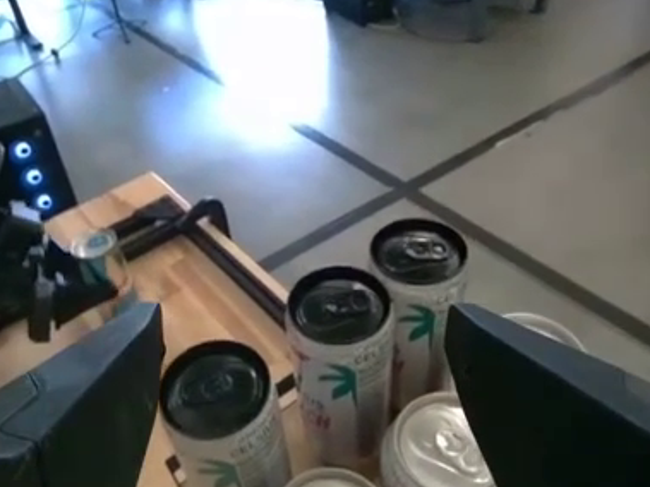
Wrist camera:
What's the additional depth of the spot at (78, 33) compared with the spot at (62, 228)? (Unit: centimeters) Use a full sentence. Answer: Seen from the camera, the spot at (78, 33) lies further off than the spot at (62, 228) by about 326 centimeters.
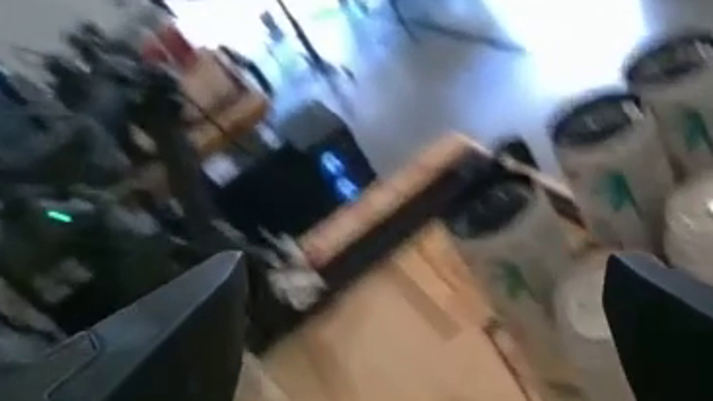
What's the additional depth of the spot at (540, 16) compared with the spot at (439, 329)? (Unit: centimeters) Use a full sentence. Answer: Seen from the camera, the spot at (540, 16) lies further off than the spot at (439, 329) by about 205 centimeters.
